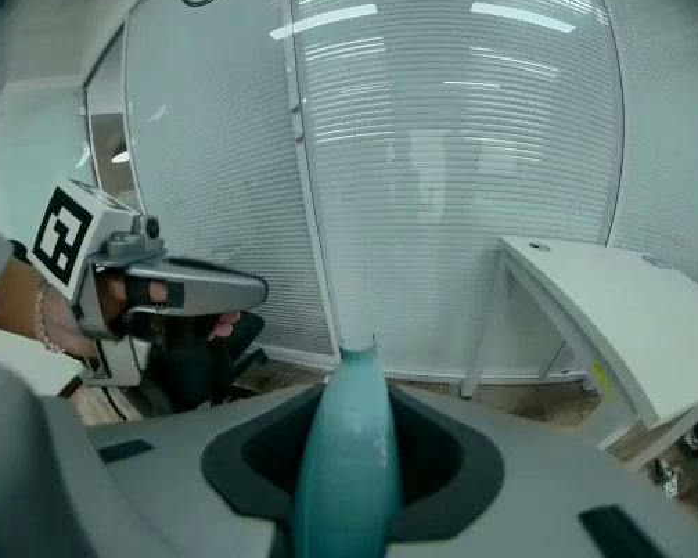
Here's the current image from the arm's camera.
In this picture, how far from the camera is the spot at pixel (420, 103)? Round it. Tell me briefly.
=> In this image, the depth of the spot at pixel (420, 103) is roughly 19 in.
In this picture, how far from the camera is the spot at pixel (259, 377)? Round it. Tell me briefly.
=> In this image, the depth of the spot at pixel (259, 377) is roughly 43 in.
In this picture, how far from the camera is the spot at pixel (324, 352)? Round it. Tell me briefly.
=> In this image, the depth of the spot at pixel (324, 352) is roughly 42 in.
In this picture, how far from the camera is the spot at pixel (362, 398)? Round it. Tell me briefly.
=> In this image, the depth of the spot at pixel (362, 398) is roughly 3 in.
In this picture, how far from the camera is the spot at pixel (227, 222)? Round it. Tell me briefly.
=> In this image, the depth of the spot at pixel (227, 222) is roughly 33 in.
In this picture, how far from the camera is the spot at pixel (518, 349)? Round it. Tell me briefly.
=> In this image, the depth of the spot at pixel (518, 349) is roughly 29 in.
